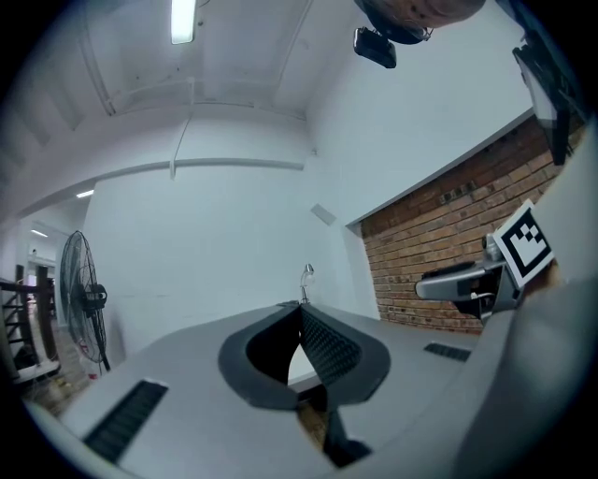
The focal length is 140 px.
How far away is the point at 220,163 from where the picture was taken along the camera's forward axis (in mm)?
1063

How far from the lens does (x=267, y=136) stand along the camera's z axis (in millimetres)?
1264

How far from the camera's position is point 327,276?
1.13m

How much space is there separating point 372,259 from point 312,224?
578 mm

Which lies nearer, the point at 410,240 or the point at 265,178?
the point at 410,240

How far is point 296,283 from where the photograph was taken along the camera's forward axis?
102.4 centimetres

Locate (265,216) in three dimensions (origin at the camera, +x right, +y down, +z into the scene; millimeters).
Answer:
(-264, -166, 1089)

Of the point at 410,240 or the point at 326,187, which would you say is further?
the point at 326,187

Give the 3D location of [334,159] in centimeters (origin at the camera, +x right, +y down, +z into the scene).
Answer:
(32.2, -70.6, 116.2)

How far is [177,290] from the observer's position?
0.72 meters

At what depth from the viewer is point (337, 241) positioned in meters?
1.16

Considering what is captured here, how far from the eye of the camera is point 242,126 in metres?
1.19

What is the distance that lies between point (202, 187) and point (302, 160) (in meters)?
0.96

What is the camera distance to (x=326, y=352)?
7.3cm

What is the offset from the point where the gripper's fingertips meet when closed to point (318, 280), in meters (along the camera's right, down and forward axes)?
(0.142, 0.287, 0.981)

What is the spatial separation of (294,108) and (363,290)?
2.23 meters

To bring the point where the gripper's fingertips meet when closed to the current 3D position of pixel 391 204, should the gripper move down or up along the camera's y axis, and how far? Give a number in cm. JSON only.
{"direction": "up", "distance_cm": 28.3}

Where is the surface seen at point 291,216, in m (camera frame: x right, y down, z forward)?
(-0.069, -0.176, 1.169)

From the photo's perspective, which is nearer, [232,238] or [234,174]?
[232,238]

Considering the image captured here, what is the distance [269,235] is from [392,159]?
3.194ft

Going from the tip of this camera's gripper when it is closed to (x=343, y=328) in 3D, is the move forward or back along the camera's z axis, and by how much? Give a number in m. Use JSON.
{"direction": "back", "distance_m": 0.041}

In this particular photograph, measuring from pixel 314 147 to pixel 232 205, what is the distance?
1.12 metres

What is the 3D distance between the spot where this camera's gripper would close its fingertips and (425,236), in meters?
0.92

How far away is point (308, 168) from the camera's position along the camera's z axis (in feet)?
4.22

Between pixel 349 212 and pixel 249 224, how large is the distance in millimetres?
787
